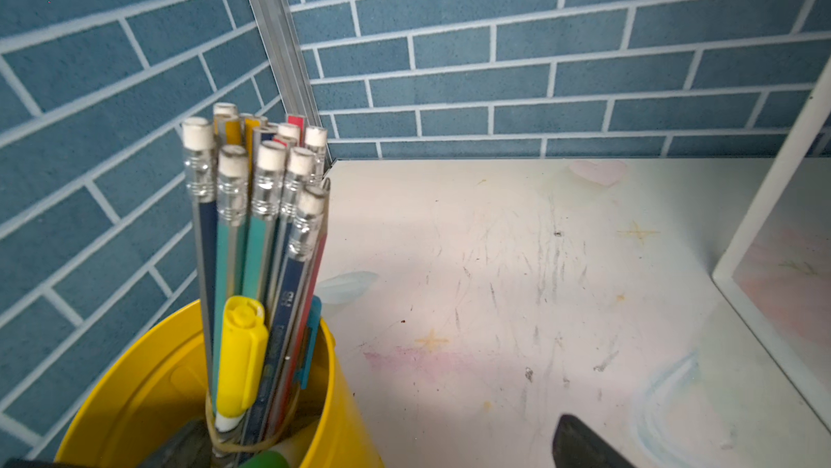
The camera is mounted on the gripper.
Query: What is the depth gap between the gripper fingertips and the yellow pencil cup, along the approach direction only in cm? A rough figure will do. Don't use digits.
Result: Four centimetres.
Query: Sideways, where's the yellow pencil cup compared to the fingertips in cm? A rough figure will do. Don't use digits.
Result: Left: ten centimetres.
